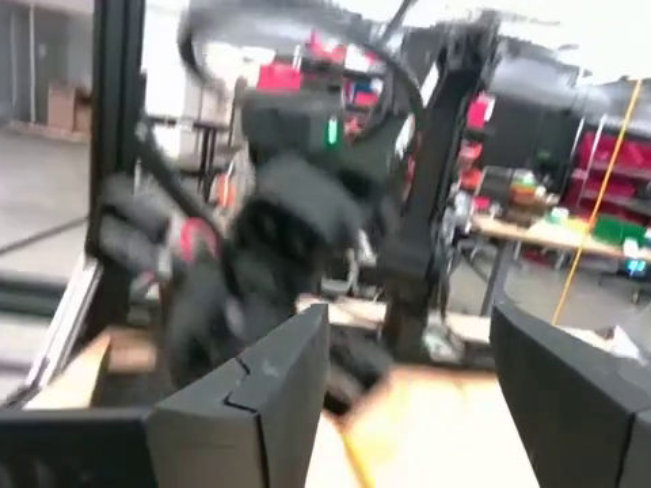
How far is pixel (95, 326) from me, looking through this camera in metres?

0.519m

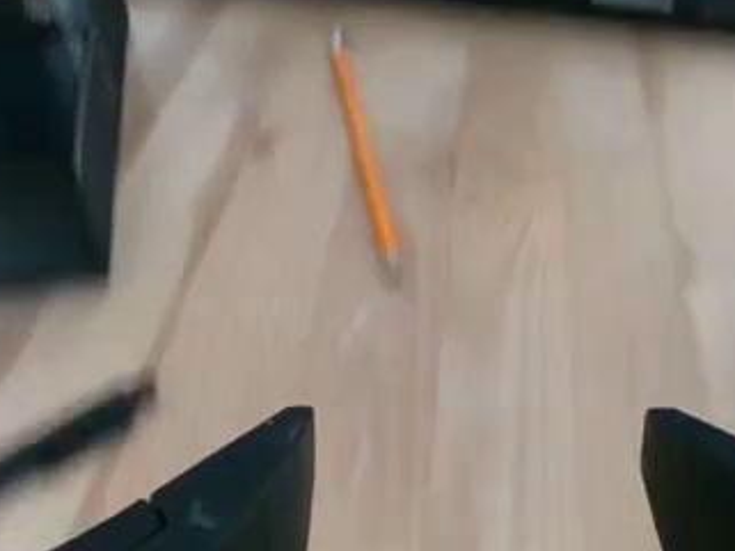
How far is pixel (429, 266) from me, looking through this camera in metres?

0.289m

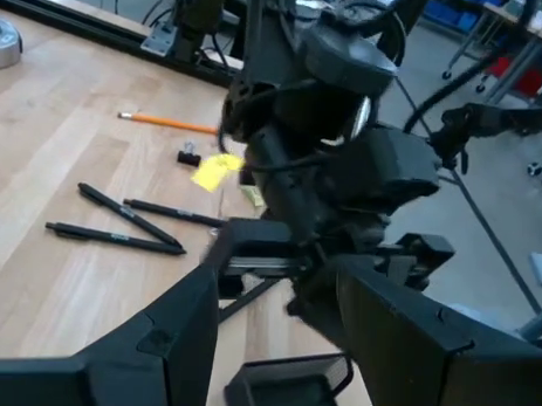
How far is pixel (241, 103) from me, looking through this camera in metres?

0.317m

